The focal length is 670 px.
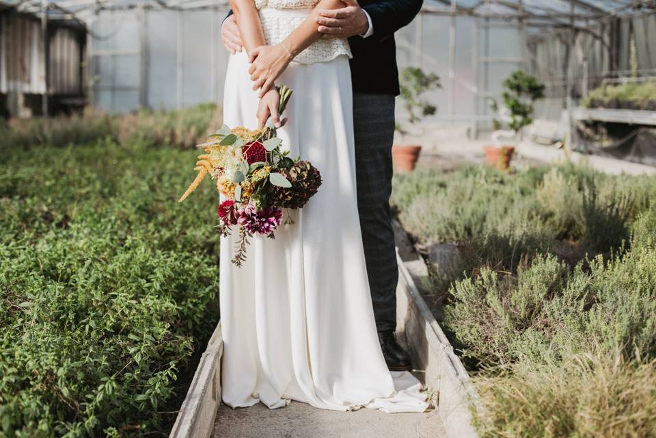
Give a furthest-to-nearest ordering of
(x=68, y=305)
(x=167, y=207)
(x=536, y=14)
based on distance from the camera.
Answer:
(x=536, y=14), (x=167, y=207), (x=68, y=305)

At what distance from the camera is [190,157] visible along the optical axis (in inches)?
306

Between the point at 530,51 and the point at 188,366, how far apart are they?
17422 millimetres

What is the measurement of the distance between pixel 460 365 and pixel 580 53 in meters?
16.6

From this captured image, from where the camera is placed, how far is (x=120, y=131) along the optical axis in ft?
32.3

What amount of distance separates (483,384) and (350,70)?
123 cm

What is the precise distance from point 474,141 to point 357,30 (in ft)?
44.3

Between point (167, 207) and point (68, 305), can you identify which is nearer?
point (68, 305)

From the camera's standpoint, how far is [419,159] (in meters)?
11.3

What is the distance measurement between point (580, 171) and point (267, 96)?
3.86 meters

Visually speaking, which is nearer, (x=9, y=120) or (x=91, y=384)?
(x=91, y=384)

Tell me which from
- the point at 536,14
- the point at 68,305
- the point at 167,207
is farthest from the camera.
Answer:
the point at 536,14

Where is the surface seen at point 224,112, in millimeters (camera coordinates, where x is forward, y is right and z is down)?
(2529, -391, -401)

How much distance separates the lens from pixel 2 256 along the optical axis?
290cm

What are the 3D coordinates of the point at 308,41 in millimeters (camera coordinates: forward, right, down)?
(2291, -67, -606)

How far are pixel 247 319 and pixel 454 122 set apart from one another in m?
13.9

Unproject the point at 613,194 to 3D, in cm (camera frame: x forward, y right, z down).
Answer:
(422, 180, -15)

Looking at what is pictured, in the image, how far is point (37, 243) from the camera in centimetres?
337

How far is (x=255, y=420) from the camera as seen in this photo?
2.29 meters

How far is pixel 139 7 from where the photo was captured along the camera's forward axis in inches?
622

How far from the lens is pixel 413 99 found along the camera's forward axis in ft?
37.3

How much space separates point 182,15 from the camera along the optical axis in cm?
1580

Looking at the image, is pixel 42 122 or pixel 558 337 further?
pixel 42 122
